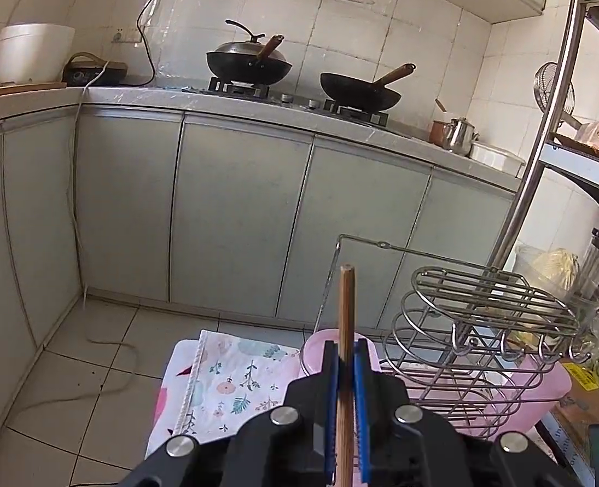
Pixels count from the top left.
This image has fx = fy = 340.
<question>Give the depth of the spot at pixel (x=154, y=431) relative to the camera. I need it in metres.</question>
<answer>The spot at pixel (x=154, y=431) sits 0.297 metres from the camera.</answer>
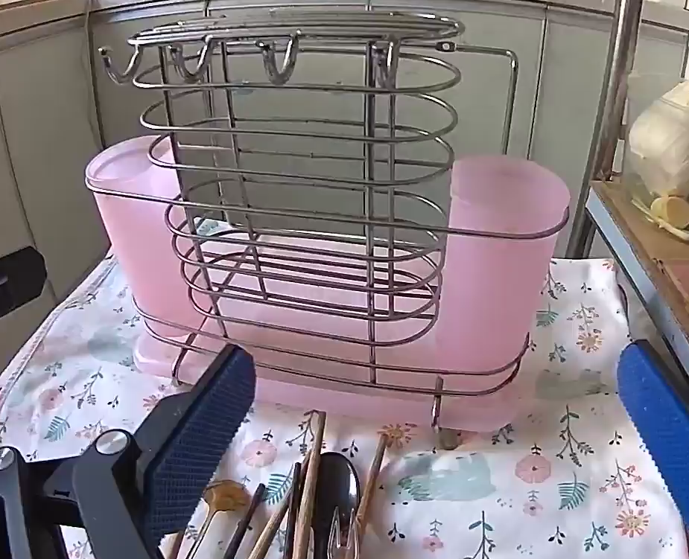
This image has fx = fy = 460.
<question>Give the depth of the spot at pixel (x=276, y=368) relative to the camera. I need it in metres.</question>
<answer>The spot at pixel (x=276, y=368) sits 0.290 metres from the camera.</answer>
